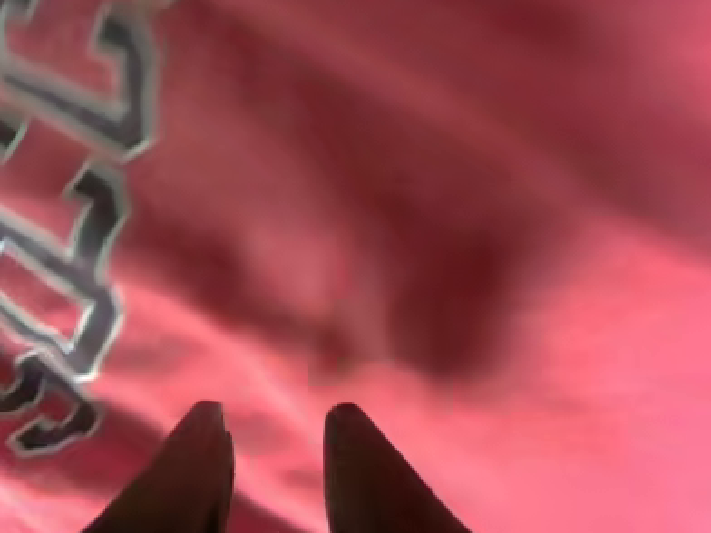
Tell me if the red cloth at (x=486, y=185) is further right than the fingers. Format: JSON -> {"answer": true}
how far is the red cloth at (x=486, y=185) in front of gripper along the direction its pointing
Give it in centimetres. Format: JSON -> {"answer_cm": 2.0}
